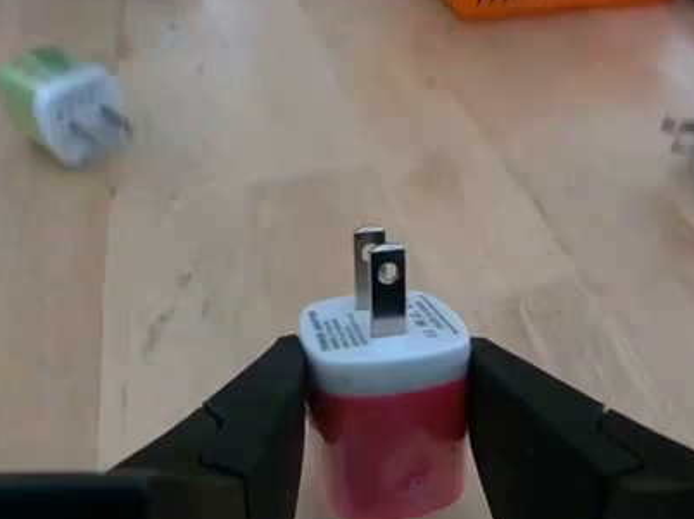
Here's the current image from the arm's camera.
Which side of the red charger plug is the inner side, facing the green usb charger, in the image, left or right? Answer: Left
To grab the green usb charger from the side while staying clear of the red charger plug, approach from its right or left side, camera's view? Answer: Left
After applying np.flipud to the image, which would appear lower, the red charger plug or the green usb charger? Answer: The green usb charger
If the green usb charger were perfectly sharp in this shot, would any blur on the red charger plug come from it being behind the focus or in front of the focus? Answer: In front of the focus
